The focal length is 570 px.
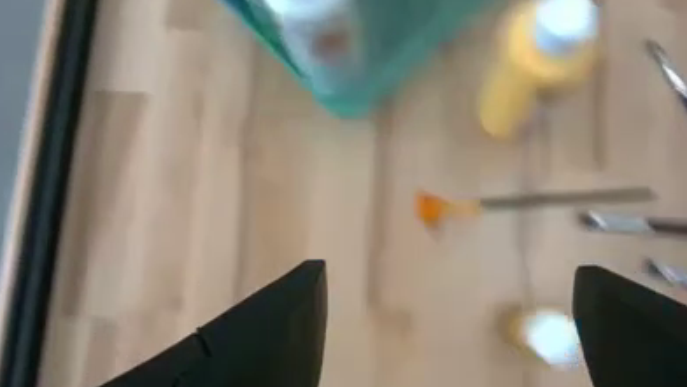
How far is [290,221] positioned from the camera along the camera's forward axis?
1.416 ft

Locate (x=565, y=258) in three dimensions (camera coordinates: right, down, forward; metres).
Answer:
(0.164, 0.048, 0.406)

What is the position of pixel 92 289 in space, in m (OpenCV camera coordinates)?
(-0.184, 0.071, 0.438)

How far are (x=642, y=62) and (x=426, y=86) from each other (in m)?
0.17

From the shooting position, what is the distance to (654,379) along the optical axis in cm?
7.5

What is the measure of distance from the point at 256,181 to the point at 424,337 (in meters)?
0.17

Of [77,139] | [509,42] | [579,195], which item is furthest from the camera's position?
[77,139]

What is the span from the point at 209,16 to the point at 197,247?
18.4 centimetres

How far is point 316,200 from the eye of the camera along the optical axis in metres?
0.43

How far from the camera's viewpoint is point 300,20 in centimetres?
31.1

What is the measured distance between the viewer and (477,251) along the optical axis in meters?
0.41

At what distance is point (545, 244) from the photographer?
409mm

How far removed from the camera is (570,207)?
1.349 feet

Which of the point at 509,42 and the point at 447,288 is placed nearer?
the point at 509,42

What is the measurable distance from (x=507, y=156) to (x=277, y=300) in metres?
0.36

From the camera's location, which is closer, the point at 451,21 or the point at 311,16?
the point at 311,16

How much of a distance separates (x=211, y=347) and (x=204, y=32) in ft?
1.40

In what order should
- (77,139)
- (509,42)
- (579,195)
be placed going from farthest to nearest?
(77,139), (579,195), (509,42)

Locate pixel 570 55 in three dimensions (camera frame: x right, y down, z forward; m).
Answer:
(0.117, -0.071, 0.281)

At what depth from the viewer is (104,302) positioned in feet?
1.43

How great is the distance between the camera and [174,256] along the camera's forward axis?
0.44 meters

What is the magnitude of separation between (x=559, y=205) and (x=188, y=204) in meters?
0.28

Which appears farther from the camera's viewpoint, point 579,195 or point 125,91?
point 125,91
